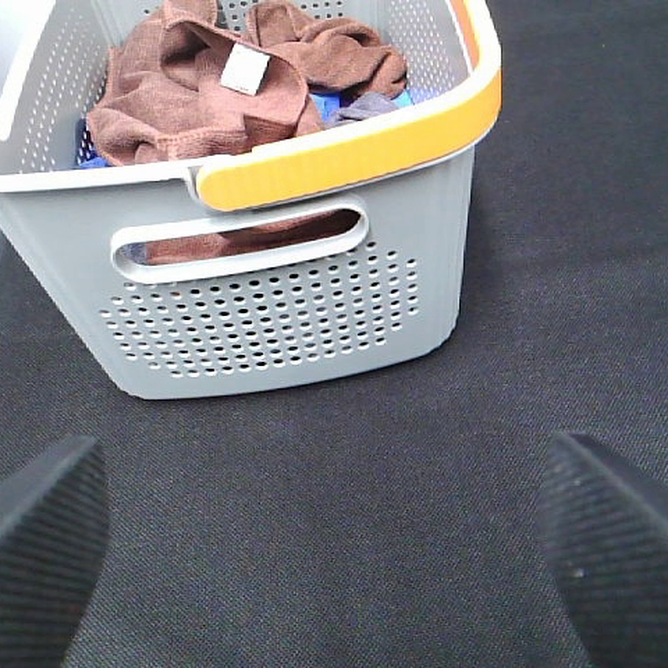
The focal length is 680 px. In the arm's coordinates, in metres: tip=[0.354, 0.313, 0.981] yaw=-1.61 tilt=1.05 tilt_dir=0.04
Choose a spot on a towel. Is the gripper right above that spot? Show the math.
Towel: pixel (215, 98)
Going straight down, the gripper lands: below the picture
Offset right in the picture ≈ -0.091 m
Offset up in the picture ≈ 0.363 m
Picture right, in the arm's axes = (cos(yaw), sin(yaw)) = (cos(-1.61), sin(-1.61)) = (-0.039, -0.999)
Picture up, in the arm's axes = (-sin(yaw), cos(yaw)) = (0.999, -0.039)
Move = offset right * picture right + offset up * picture up = -0.091 * (-0.039, -0.999) + 0.363 * (0.999, -0.039) = (0.366, 0.077) m
Target = tip + move = (0.354, 0.313) + (0.366, 0.077) = (0.720, 0.390) m
Distance to move = sqrt(0.366^2 + 0.077^2) = 0.374 m
Lined up (within 0.02 m)? 0.374 >= 0.02, so no
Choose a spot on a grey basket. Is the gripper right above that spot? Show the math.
Grey basket: pixel (298, 298)
Going straight down, the gripper lands: below the picture
Offset right in the picture ≈ -0.030 m
Offset up in the picture ≈ 0.179 m
Picture right, in the arm's axes = (cos(yaw), sin(yaw)) = (cos(-1.61), sin(-1.61)) = (-0.039, -0.999)
Picture up, in the arm's axes = (-sin(yaw), cos(yaw)) = (0.999, -0.039)
Move = offset right * picture right + offset up * picture up = -0.030 * (-0.039, -0.999) + 0.179 * (0.999, -0.039) = (0.180, 0.023) m
Target = tip + move = (0.354, 0.313) + (0.180, 0.023) = (0.534, 0.336) m
Distance to move = sqrt(0.180^2 + 0.023^2) = 0.181 m
Lined up (within 0.02 m)? 0.181 >= 0.02, so no
